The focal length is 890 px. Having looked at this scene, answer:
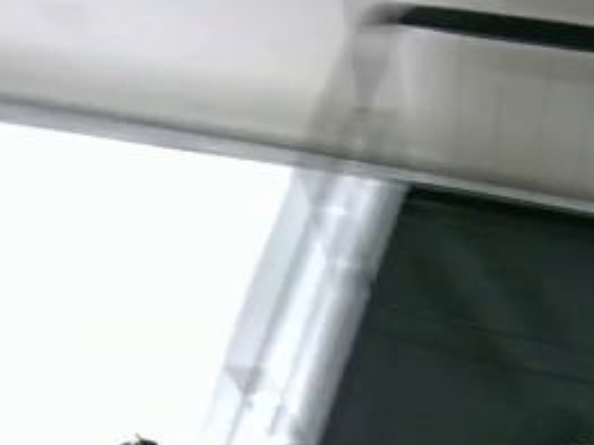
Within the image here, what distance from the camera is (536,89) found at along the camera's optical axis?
1.737ft

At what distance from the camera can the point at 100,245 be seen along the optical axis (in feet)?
2.192

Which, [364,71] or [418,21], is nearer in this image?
[418,21]

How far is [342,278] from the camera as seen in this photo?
628 mm

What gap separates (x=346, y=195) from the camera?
0.673m

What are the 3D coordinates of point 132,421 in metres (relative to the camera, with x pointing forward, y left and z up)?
(0.576, 0.107, -0.130)

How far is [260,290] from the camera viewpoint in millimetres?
628

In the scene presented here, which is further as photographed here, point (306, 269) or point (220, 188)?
point (220, 188)

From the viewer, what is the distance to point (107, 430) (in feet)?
1.883

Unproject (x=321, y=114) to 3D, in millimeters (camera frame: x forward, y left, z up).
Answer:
(675, -19, 79)

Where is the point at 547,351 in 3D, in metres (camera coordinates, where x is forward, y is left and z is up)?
(0.544, -0.157, -0.080)

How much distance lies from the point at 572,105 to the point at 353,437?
0.774 ft

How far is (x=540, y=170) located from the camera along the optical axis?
0.577 meters

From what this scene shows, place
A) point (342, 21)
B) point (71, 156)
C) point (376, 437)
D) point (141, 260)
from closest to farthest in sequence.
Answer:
point (376, 437) → point (342, 21) → point (141, 260) → point (71, 156)

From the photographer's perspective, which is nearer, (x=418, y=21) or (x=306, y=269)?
(x=418, y=21)

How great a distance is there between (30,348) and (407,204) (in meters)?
0.278

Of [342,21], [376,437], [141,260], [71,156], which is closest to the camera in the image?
[376,437]

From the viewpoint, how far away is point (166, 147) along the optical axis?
0.720 metres

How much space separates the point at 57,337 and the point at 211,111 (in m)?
0.213

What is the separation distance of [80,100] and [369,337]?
337mm

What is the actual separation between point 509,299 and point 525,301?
0.033ft

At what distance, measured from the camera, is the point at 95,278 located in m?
0.650

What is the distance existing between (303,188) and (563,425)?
0.880ft
